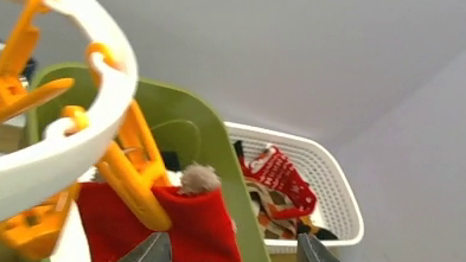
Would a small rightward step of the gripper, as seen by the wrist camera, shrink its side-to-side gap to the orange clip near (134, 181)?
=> No.
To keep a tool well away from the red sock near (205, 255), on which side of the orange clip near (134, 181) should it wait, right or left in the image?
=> Left.
